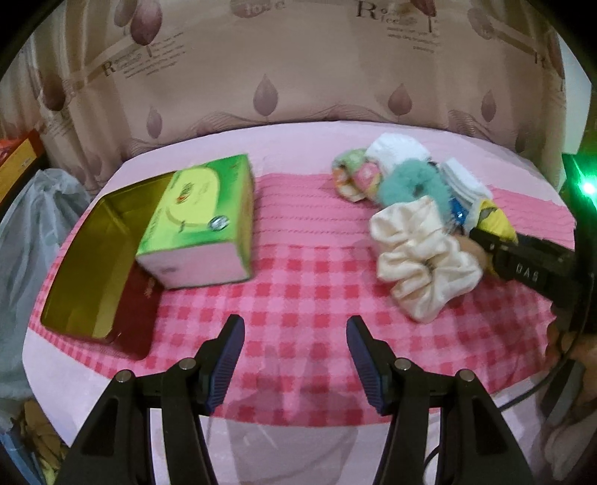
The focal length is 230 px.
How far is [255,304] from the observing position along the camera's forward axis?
192mm

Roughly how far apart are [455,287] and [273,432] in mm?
169

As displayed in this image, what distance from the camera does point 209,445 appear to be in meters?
0.12

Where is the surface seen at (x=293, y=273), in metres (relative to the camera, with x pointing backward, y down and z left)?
(-0.208, 0.015, 0.000)

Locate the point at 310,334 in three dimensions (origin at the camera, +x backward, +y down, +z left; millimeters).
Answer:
(-172, 61, -13)

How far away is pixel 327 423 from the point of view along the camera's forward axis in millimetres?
129

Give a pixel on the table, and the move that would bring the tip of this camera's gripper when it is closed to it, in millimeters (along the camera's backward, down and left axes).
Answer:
(298, 137), offset (-250, -252, -8)

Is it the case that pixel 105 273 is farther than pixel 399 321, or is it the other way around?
pixel 105 273

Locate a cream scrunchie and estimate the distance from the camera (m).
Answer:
(421, 257), 0.150 m

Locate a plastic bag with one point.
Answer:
(26, 232)

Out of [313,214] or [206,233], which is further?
[313,214]

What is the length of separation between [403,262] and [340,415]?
123mm

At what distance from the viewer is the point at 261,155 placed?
35.4 centimetres

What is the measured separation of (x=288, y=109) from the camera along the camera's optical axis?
401 mm

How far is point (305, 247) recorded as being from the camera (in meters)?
0.22

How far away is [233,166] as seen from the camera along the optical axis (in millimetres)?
219

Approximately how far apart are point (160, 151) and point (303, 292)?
50.7 cm

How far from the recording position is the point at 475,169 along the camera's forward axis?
0.30 meters

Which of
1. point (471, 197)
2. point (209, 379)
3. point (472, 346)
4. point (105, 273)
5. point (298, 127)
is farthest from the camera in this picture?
point (298, 127)

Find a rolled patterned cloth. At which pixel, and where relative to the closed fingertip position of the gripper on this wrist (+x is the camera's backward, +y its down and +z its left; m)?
(355,175), offset (-0.109, -0.125, -0.068)

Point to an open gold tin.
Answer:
[90, 261]

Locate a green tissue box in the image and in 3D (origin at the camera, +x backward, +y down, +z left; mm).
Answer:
(197, 224), at (-168, -25, 77)

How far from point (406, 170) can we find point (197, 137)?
46.8 centimetres
